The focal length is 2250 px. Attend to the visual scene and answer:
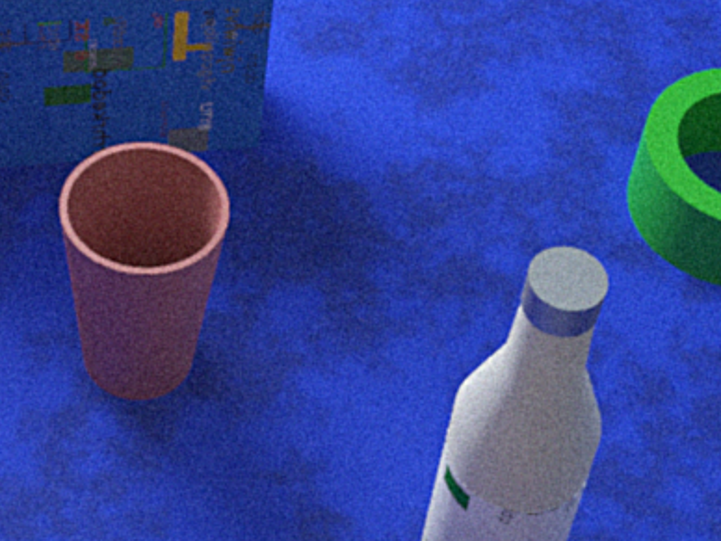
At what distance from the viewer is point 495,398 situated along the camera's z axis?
2.922 feet

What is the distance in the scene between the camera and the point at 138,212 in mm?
1049

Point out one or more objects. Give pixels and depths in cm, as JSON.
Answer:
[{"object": "bottle", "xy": [515, 463], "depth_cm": 89.7}, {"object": "box", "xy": [54, 8], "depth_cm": 106.6}]

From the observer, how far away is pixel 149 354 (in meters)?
1.03

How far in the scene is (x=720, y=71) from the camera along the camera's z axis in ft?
3.86

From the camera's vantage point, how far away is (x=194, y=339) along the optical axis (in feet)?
3.46

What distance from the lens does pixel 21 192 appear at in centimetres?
114.1

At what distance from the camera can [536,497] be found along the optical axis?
911 millimetres
